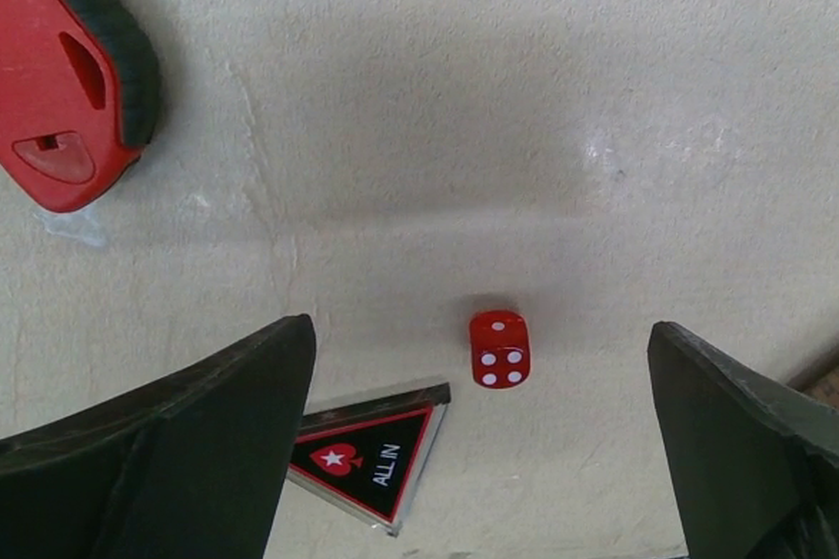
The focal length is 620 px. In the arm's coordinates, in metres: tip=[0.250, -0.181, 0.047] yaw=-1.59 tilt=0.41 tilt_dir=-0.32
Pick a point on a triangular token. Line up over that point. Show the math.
Triangular token: pixel (362, 446)
Where the gripper would land: (468, 252)
Gap right in the picture ≈ -0.038 m
Gap up in the picture ≈ -0.069 m
Picture right, in the arm's axes = (cos(yaw), sin(yaw)) = (cos(-1.59), sin(-1.59)) = (-0.019, -1.000)
Picture up, in the arm's axes = (-sin(yaw), cos(yaw)) = (1.000, -0.019)
Move = gap right × picture right + gap up × picture up = -0.038 × (-0.019, -1.000) + (-0.069) × (1.000, -0.019) = (-0.068, 0.039) m
New position = tip + move = (0.250, -0.181) + (-0.068, 0.039) = (0.182, -0.142) m
Distance to move = √((-0.068)² + 0.039²) = 0.078 m
Lined up before moving (within 0.02 m)? 0.078 ≥ 0.02, so no
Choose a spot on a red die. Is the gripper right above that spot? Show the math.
Red die: pixel (500, 353)
Where the gripper would land: (468, 252)
Gap right in the picture ≈ 0.009 m
Gap up in the picture ≈ -0.027 m
Picture right, in the arm's axes = (cos(yaw), sin(yaw)) = (cos(-1.59), sin(-1.59)) = (-0.019, -1.000)
Picture up, in the arm's axes = (-sin(yaw), cos(yaw)) = (1.000, -0.019)
Move = gap right × picture right + gap up × picture up = 0.009 × (-0.019, -1.000) + (-0.027) × (1.000, -0.019) = (-0.027, -0.008) m
New position = tip + move = (0.250, -0.181) + (-0.027, -0.008) = (0.223, -0.189) m
Distance to move = √((-0.027)² + (-0.008)²) = 0.028 m
Lined up (within 0.02 m)? 0.028 ≥ 0.02, so no
